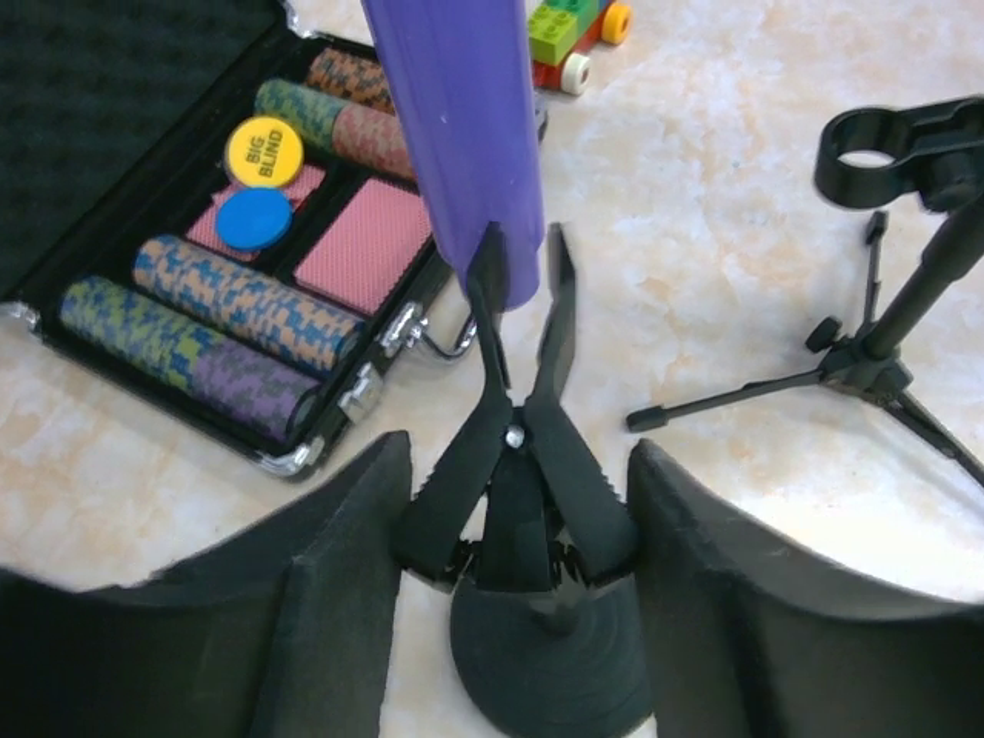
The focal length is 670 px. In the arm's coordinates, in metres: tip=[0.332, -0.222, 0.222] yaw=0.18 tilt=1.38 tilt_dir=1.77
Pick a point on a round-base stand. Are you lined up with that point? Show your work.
Round-base stand: pixel (555, 683)
Going straight down, the gripper lands at: (515, 455)
Offset right in the picture ≈ -0.007 m (measured in the arm's xy plane; from this camera angle, the point appears right of the landing spot)
Offset up in the picture ≈ -0.033 m
Picture right, in the arm's axes = (cos(yaw), sin(yaw)) = (cos(0.18), sin(0.18)) = (0.984, 0.179)
Picture up, in the arm's axes = (-sin(yaw), cos(yaw)) = (-0.179, 0.984)
Move = offset right × picture right + offset up × picture up = -0.007 × (0.984, 0.179) + (-0.033) × (-0.179, 0.984) = (-0.001, -0.034) m
New position = tip + move = (0.332, -0.222) + (-0.001, -0.034) = (0.331, -0.256) m
Distance to move = √((-0.001)² + (-0.034)²) = 0.034 m
Lined up (within 0.02 m)? 0.034 ≥ 0.02, so no
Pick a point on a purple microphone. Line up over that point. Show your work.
Purple microphone: pixel (452, 45)
Going straight down, the gripper lands at: (515, 455)
Offset right in the picture ≈ -0.005 m
Offset up in the picture ≈ 0.062 m
Picture right, in the arm's axes = (cos(yaw), sin(yaw)) = (cos(0.18), sin(0.18)) = (0.984, 0.179)
Picture up, in the arm's axes = (-sin(yaw), cos(yaw)) = (-0.179, 0.984)
Move = offset right × picture right + offset up × picture up = -0.005 × (0.984, 0.179) + 0.062 × (-0.179, 0.984) = (-0.016, 0.060) m
New position = tip + move = (0.332, -0.222) + (-0.016, 0.060) = (0.316, -0.162) m
Distance to move = √((-0.016)² + 0.060²) = 0.062 m
Lined up before the move (within 0.02 m)? 0.062 ≥ 0.02, so no
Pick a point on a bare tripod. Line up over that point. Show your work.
Bare tripod: pixel (981, 149)
Going straight down, the gripper lands at: (515, 455)
Offset right in the picture ≈ 0.142 m
Offset up in the picture ≈ 0.103 m
Picture right, in the arm's axes = (cos(yaw), sin(yaw)) = (cos(0.18), sin(0.18)) = (0.984, 0.179)
Picture up, in the arm's axes = (-sin(yaw), cos(yaw)) = (-0.179, 0.984)
Move = offset right × picture right + offset up × picture up = 0.142 × (0.984, 0.179) + 0.103 × (-0.179, 0.984) = (0.121, 0.127) m
New position = tip + move = (0.332, -0.222) + (0.121, 0.127) = (0.453, -0.095) m
Distance to move = √(0.121² + 0.127²) = 0.175 m
Lined up before the move (within 0.02 m)? 0.175 ≥ 0.02, so no
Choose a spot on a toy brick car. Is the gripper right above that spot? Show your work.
Toy brick car: pixel (560, 49)
Going straight down, the gripper lands at: (515, 455)
Offset right in the picture ≈ 0.011 m
Offset up in the picture ≈ 0.369 m
Picture right, in the arm's axes = (cos(yaw), sin(yaw)) = (cos(0.18), sin(0.18)) = (0.984, 0.179)
Picture up, in the arm's axes = (-sin(yaw), cos(yaw)) = (-0.179, 0.984)
Move = offset right × picture right + offset up × picture up = 0.011 × (0.984, 0.179) + 0.369 × (-0.179, 0.984) = (-0.055, 0.365) m
New position = tip + move = (0.332, -0.222) + (-0.055, 0.365) = (0.277, 0.143) m
Distance to move = √((-0.055)² + 0.365²) = 0.369 m
Lined up (within 0.02 m)? 0.369 ≥ 0.02, so no
